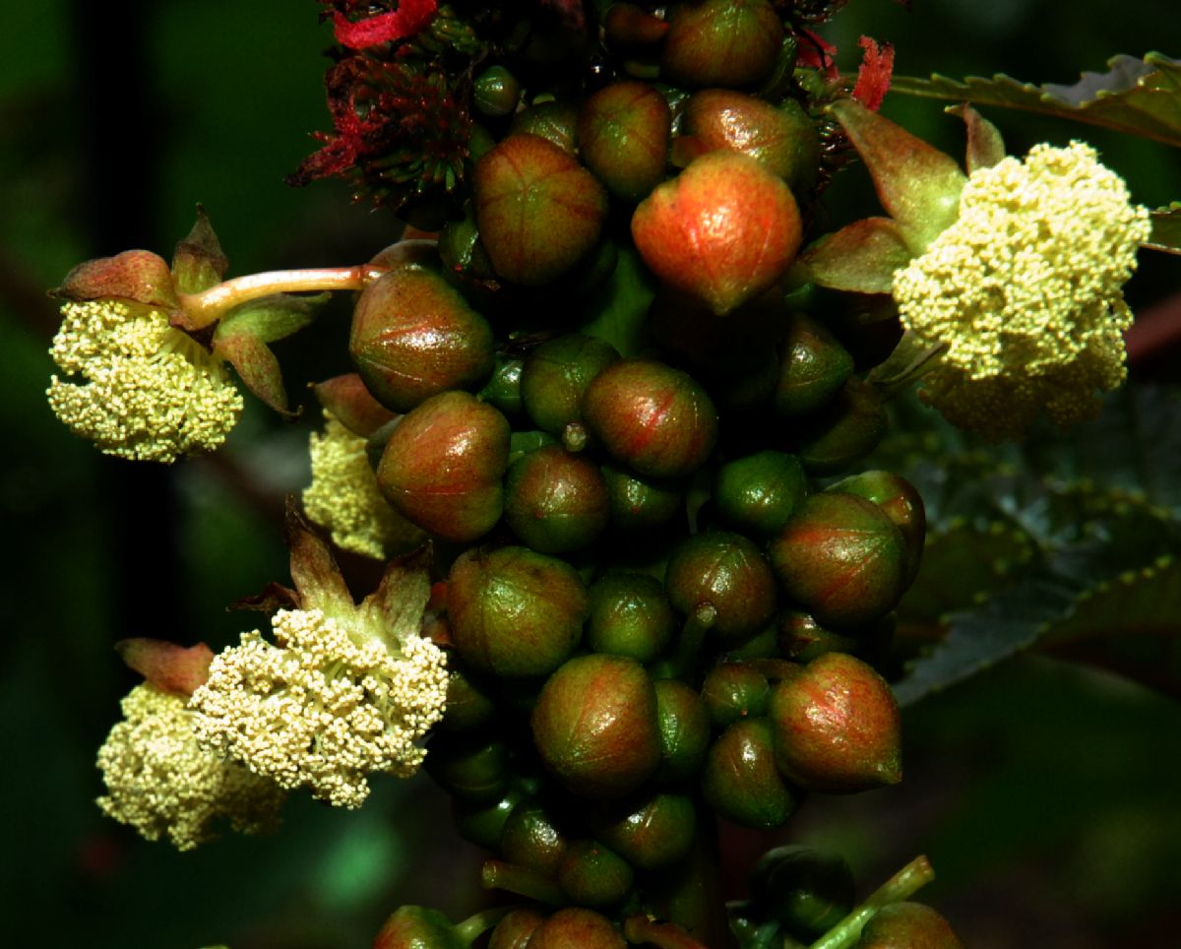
The segment joining the yellow-white male flower cluster at (1027,290) and the small green bud at (598,726) has a length of 0.038 m.
The yellow-white male flower cluster at (1027,290) lies at roughly 0.147 m from the camera.
In this image, the depth of pixel (910,216) is roughly 0.151 m.
